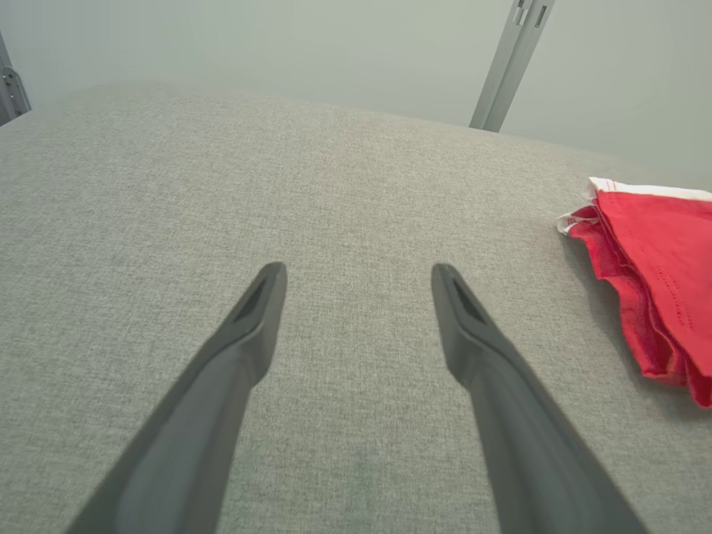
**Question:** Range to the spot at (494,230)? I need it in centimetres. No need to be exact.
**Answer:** 27 cm

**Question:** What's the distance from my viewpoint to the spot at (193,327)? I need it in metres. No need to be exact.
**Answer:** 0.17 m

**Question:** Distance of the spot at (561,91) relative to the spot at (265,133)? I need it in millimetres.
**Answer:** 700 mm

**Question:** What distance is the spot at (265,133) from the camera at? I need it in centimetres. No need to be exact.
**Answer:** 32 cm

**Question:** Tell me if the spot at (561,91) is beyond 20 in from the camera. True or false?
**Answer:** true

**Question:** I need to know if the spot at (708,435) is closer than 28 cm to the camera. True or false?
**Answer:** true

